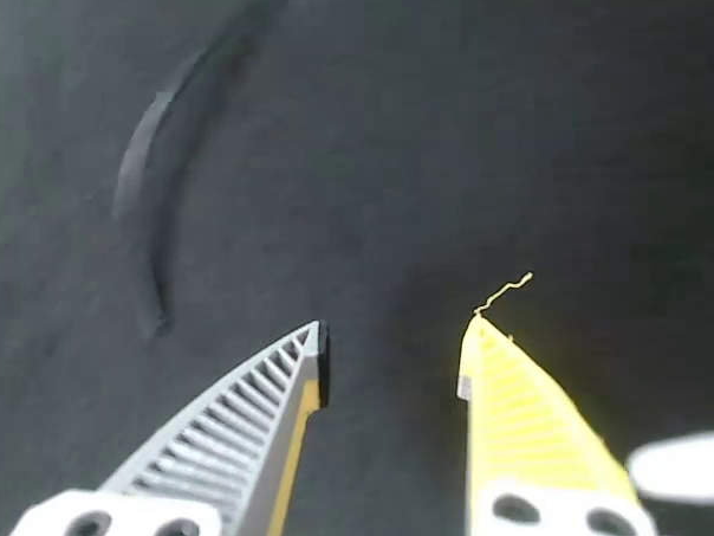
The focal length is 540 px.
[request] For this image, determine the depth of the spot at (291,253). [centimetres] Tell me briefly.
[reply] The depth of the spot at (291,253) is 17.2 centimetres.
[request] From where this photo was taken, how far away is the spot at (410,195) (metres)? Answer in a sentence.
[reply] Looking through the camera, the spot at (410,195) is about 0.164 metres away.
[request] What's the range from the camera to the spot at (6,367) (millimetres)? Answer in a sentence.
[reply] Looking through the camera, the spot at (6,367) is about 199 millimetres away.
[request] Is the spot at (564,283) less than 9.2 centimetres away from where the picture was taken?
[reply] no
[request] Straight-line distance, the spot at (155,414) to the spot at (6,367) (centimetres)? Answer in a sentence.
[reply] A straight line from the spot at (155,414) to the spot at (6,367) would be 6.9 centimetres long.
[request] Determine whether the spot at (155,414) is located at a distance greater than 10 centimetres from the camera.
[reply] yes
